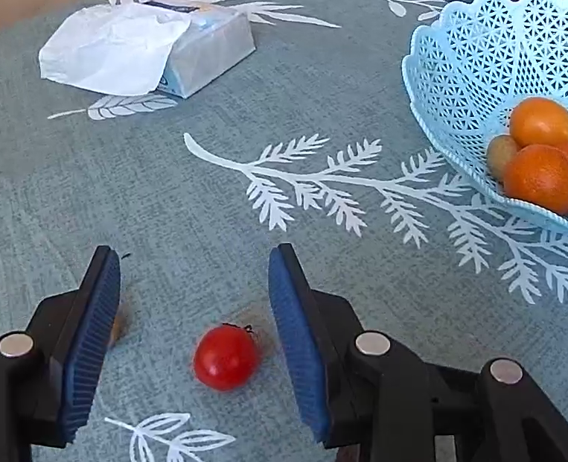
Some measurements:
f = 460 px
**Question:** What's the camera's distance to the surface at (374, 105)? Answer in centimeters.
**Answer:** 31.7 cm, roughly.

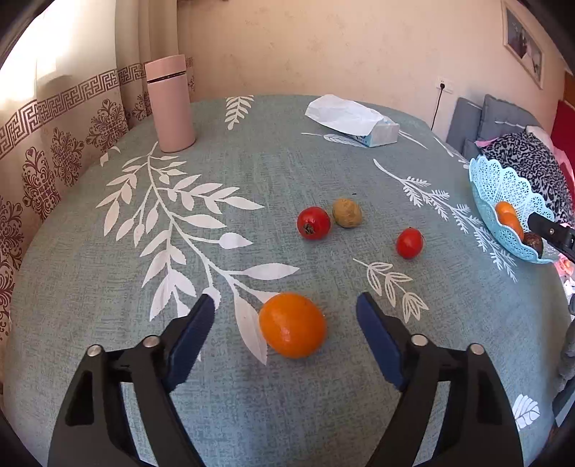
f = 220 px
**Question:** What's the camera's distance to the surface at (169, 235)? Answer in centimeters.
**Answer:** 18.7 cm, roughly.

